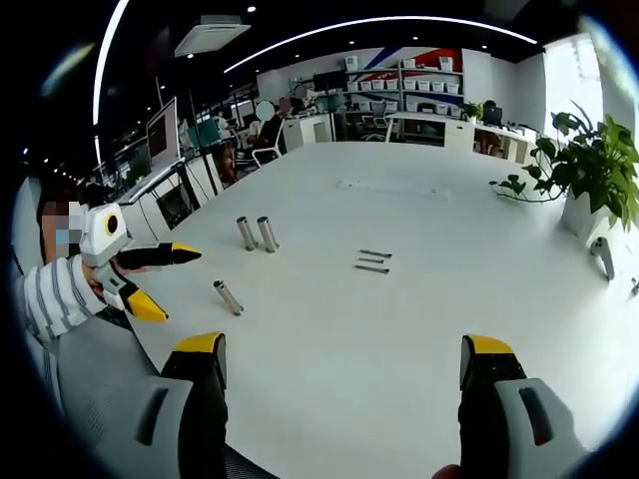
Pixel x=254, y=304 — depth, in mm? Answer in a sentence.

In this image, the depth of pixel x=254, y=304 is roughly 282 mm.

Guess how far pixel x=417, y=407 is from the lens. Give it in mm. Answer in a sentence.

The camera's distance to pixel x=417, y=407 comes out to 150 mm.

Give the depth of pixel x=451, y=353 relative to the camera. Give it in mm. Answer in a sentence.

From where the picture was taken, pixel x=451, y=353 is about 188 mm away.

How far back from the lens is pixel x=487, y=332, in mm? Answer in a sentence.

The distance from the camera to pixel x=487, y=332 is 193 mm.

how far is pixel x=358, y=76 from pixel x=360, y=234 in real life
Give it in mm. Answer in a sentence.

The distance of pixel x=360, y=234 from pixel x=358, y=76 is about 5578 mm.

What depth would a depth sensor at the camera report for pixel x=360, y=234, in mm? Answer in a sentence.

Seen from the camera, pixel x=360, y=234 lies at a depth of 383 mm.

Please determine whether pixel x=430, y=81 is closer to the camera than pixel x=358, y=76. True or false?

True

